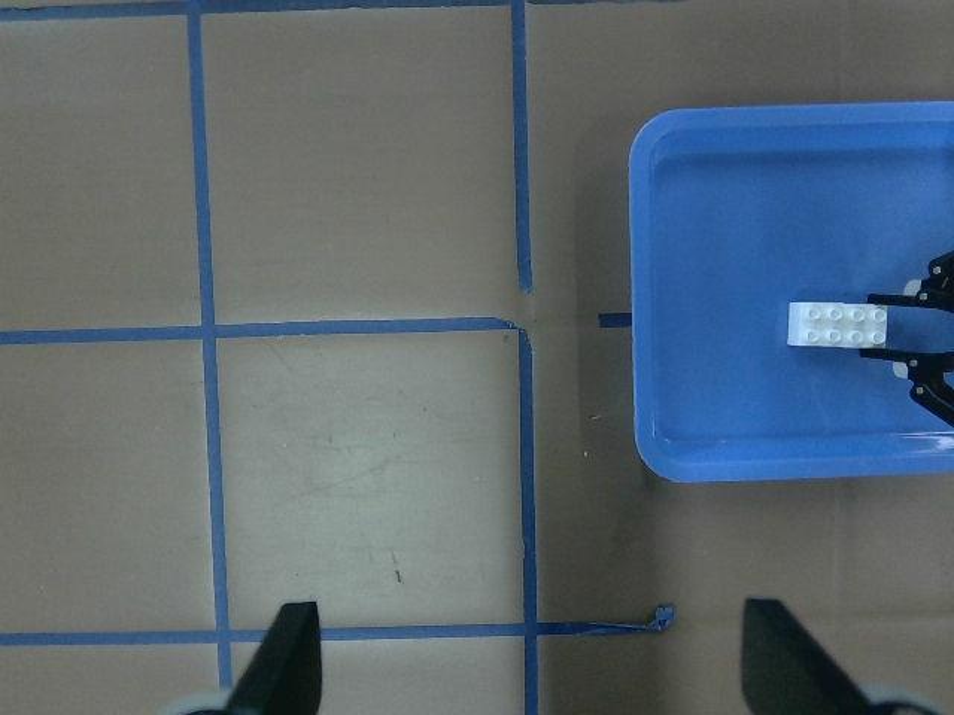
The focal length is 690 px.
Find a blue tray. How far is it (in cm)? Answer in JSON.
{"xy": [656, 298], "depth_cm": 52.4}
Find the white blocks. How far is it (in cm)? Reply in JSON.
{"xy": [838, 323], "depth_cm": 50.5}
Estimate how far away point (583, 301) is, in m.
0.525
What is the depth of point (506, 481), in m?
0.534
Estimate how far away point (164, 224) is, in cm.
52.2
